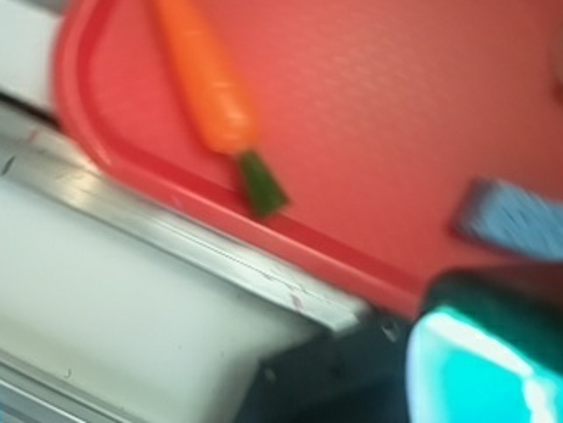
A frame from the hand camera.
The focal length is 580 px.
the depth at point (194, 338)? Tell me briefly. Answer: Estimated at 11.2 inches.
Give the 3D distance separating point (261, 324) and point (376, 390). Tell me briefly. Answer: Close to 2.4 inches.
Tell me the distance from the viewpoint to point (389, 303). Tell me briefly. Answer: Close to 10.7 inches.
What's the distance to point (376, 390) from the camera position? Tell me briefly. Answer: Close to 10.5 inches.
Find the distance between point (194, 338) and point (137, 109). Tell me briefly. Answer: Roughly 4.5 inches.
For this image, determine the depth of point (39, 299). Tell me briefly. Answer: Looks like 10.9 inches.
